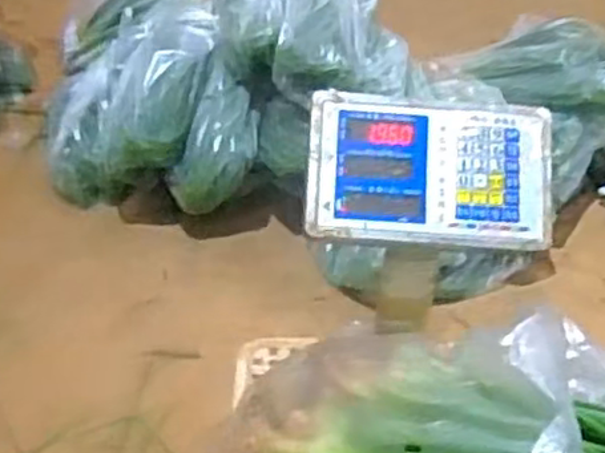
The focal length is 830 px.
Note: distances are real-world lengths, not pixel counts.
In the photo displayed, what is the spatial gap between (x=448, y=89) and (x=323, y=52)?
0.273m

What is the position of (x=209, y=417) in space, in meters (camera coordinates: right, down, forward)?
(-0.132, 0.272, 1.189)

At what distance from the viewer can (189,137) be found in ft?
4.854

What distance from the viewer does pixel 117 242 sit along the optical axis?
5.009ft

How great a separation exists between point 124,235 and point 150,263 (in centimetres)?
9.9

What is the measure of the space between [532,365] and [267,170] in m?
0.972

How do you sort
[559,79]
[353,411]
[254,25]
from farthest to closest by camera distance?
[559,79] > [254,25] > [353,411]

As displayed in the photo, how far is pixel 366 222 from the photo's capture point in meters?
0.796

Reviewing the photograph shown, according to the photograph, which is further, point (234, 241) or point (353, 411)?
point (234, 241)

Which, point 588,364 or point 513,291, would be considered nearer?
point 588,364

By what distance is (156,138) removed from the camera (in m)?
1.472

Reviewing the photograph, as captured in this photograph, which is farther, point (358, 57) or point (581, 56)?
point (581, 56)

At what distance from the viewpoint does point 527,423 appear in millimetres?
544

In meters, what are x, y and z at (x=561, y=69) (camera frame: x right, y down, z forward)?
(0.499, -0.302, 1.588)

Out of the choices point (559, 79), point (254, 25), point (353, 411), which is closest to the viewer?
point (353, 411)

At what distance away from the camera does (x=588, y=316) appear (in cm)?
147.2

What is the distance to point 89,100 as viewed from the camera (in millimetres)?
1567

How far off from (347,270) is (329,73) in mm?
332

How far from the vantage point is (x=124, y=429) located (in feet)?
3.887

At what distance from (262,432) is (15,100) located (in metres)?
1.227

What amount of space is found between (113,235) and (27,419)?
432 mm

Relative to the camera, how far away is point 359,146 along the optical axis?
2.651 ft

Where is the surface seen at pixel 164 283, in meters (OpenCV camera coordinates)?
(-0.237, 0.098, 1.435)
